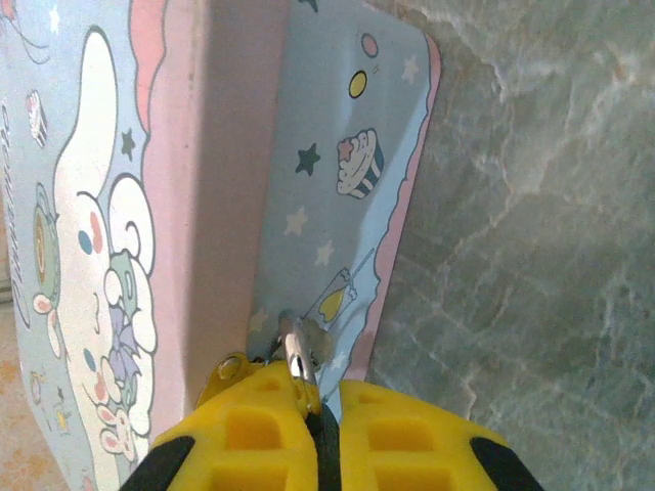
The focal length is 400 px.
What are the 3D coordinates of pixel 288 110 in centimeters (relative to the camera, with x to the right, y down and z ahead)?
(-0.8, -2.3, 7.0)

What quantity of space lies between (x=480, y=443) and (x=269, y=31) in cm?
7.2

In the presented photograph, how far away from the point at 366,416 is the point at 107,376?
0.07m

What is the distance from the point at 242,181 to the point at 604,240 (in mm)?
80

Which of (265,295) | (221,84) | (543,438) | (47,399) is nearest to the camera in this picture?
(221,84)

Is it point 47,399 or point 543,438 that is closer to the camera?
point 543,438

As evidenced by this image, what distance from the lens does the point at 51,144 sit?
0.330 ft

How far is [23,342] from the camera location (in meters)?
0.16

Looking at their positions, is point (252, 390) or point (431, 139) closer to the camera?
point (252, 390)

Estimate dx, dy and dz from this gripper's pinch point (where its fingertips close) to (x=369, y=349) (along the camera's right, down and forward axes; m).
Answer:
(0.013, 0.002, 0.044)

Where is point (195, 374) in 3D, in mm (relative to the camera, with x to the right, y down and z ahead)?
(-26, 25, 76)

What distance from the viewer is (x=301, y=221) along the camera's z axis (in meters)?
0.08

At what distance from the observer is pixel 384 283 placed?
127 millimetres

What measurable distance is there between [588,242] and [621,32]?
4.5 cm

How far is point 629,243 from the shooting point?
0.09m

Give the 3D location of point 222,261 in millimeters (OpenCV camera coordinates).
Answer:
(-20, 3, 72)

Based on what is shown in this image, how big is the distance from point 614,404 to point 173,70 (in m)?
0.12

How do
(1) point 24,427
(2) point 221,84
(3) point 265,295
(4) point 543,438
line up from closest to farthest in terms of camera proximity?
(2) point 221,84
(3) point 265,295
(4) point 543,438
(1) point 24,427

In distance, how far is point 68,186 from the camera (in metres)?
0.10

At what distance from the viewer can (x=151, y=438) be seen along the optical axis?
8.8 centimetres

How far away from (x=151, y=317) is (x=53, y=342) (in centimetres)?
7.4

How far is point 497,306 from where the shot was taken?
0.11m

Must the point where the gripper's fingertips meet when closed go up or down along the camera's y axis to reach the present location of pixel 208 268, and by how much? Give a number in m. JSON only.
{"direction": "up", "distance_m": 0.031}

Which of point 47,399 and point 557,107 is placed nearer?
point 557,107

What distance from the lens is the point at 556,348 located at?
0.326 feet

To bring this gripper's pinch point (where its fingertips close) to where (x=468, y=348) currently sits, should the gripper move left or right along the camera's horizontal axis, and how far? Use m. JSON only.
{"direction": "right", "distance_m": 0.039}

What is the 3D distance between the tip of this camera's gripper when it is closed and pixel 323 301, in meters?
0.02
